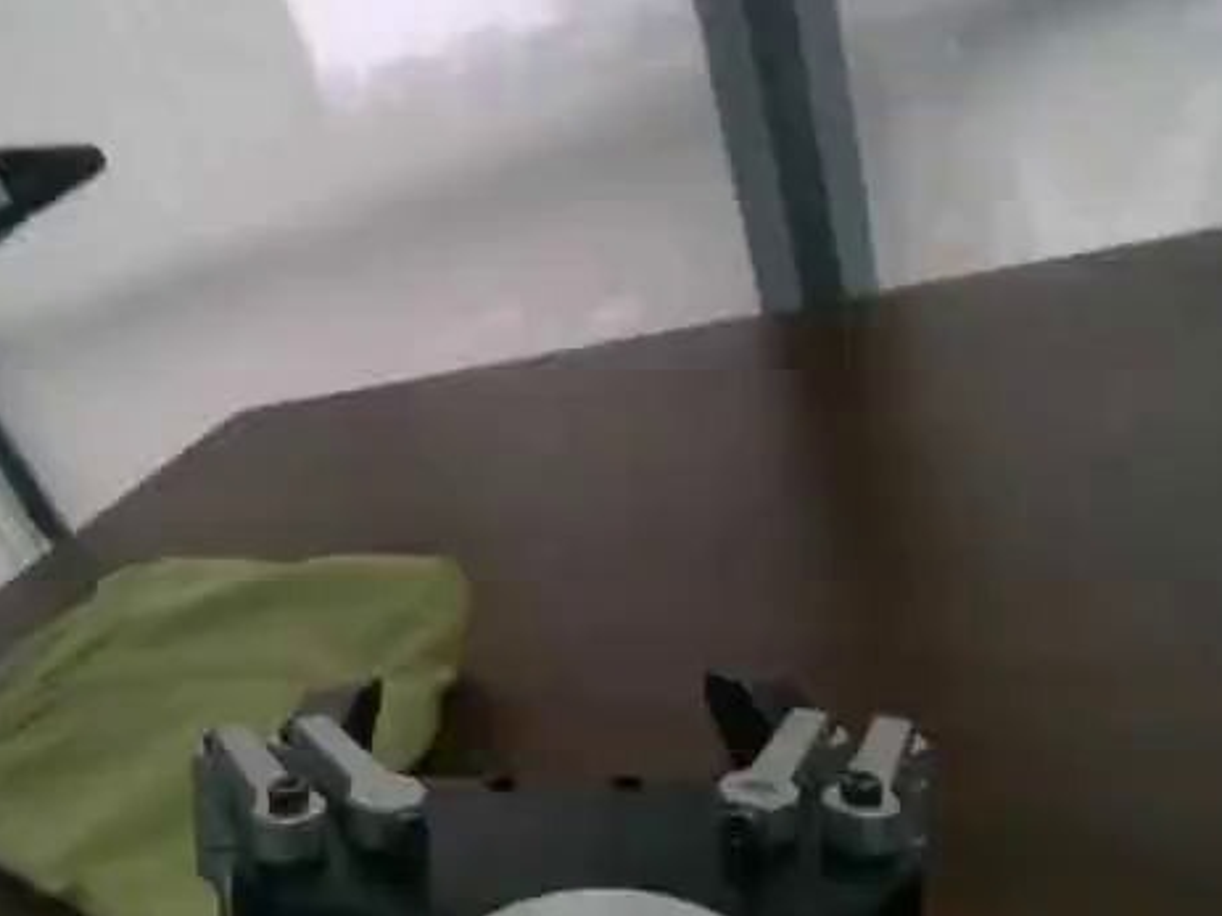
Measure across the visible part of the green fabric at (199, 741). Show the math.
Physical span ~ 20.7 cm
Edge pixels: (17, 872), (448, 563)
Span in pixels = sqrt((448 - 17)**2 + (872 - 563)**2) = 530 px
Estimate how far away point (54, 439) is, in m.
1.213
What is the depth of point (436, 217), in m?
0.834
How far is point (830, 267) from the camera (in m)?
0.738
